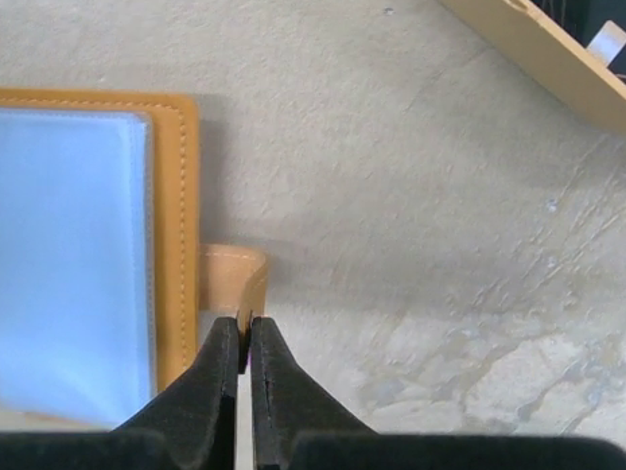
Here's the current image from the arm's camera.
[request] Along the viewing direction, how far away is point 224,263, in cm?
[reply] 17.7 cm
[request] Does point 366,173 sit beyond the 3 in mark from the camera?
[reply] yes
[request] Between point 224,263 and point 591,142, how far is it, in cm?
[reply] 11.9 cm
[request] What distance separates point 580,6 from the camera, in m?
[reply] 0.169 m
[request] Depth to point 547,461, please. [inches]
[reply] 1.4 in
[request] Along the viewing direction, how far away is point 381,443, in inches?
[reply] 1.4 in
